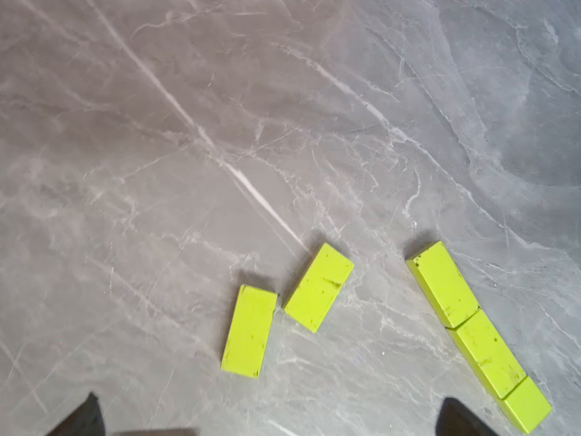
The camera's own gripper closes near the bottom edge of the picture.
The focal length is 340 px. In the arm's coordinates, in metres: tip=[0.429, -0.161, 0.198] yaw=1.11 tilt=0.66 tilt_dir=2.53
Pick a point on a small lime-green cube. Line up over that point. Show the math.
Small lime-green cube: pixel (524, 404)
Spot straight below the gripper: (248, 338)
Error right in the picture ≈ 0.216 m
Error up in the picture ≈ -0.051 m
Picture right, in the arm's axes = (cos(yaw), sin(yaw)) = (cos(1.11), sin(1.11)) = (0.445, 0.896)
Picture up, in the arm's axes = (-sin(yaw), cos(yaw)) = (-0.896, 0.445)
Move = error right * picture right + error up * picture up = 0.216 * (0.445, 0.896) + (-0.051) * (-0.896, 0.445) = (0.142, 0.171) m
Goal = tip + move = (0.429, -0.161) + (0.142, 0.171) = (0.571, 0.010) m
Length of the move = sqrt(0.142^2 + 0.171^2) = 0.222 m
Lined up before the move (within 0.02 m)? 0.222 >= 0.02, so no
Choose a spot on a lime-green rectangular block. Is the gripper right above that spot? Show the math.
Lime-green rectangular block: pixel (445, 289)
Spot straight below the gripper: (248, 338)
Error right in the picture ≈ 0.158 m
Error up in the picture ≈ 0.032 m
Picture right, in the arm's axes = (cos(yaw), sin(yaw)) = (cos(1.11), sin(1.11)) = (0.445, 0.896)
Picture up, in the arm's axes = (-sin(yaw), cos(yaw)) = (-0.896, 0.445)
Move = error right * picture right + error up * picture up = 0.158 * (0.445, 0.896) + 0.032 * (-0.896, 0.445) = (0.042, 0.156) m
Goal = tip + move = (0.429, -0.161) + (0.042, 0.156) = (0.471, -0.005) m
Length of the move = sqrt(0.042^2 + 0.156^2) = 0.162 m
Lined up (within 0.02 m)? 0.162 >= 0.02, so no
